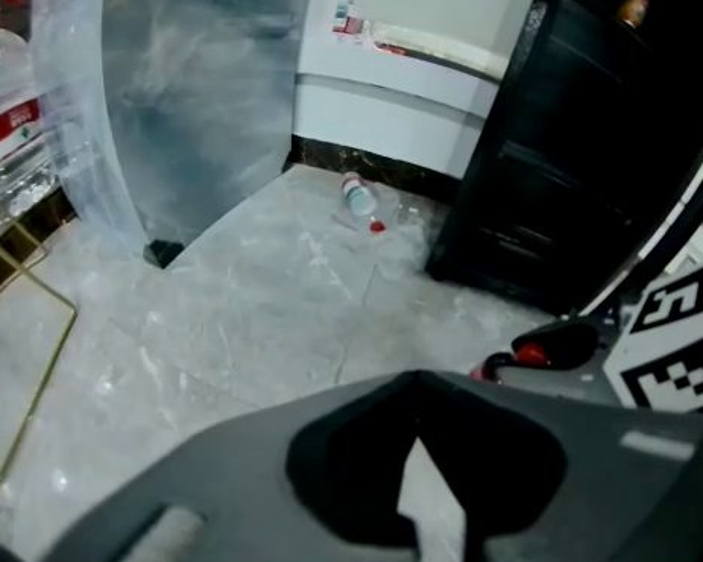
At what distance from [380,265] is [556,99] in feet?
1.893

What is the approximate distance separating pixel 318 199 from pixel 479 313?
503mm

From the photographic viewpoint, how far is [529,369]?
0.508 feet

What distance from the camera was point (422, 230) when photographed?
56.9cm

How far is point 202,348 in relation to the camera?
12.77 inches

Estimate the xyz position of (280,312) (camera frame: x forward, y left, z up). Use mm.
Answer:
(380, 117, -51)

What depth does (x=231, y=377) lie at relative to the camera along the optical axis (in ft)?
0.995

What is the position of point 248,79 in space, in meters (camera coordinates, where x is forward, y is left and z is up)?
(0.402, 0.259, 0.435)

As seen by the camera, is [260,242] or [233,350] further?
[260,242]

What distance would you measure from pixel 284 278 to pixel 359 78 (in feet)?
1.936

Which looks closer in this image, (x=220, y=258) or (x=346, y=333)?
(x=346, y=333)

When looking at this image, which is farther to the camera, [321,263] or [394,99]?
[394,99]

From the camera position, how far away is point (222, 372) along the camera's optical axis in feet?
1.004

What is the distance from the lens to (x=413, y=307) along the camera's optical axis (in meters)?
0.404

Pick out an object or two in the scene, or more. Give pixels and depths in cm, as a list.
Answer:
- small bottle (357, 198): 56.0 cm
- black fridge (580, 148): 32.1 cm

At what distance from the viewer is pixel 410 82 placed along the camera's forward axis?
19.18 inches

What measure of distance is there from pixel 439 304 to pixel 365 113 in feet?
1.978

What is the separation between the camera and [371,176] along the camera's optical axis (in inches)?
28.95
